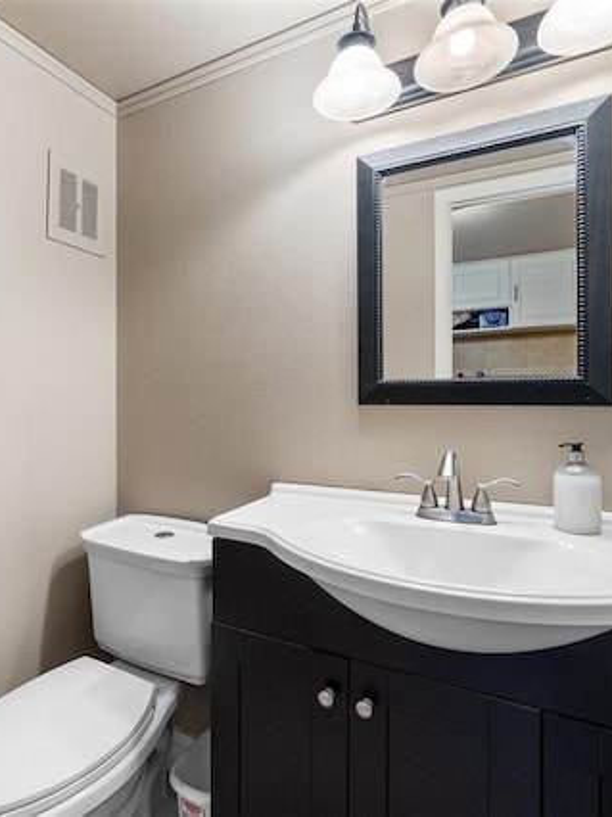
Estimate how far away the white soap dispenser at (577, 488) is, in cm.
94.2
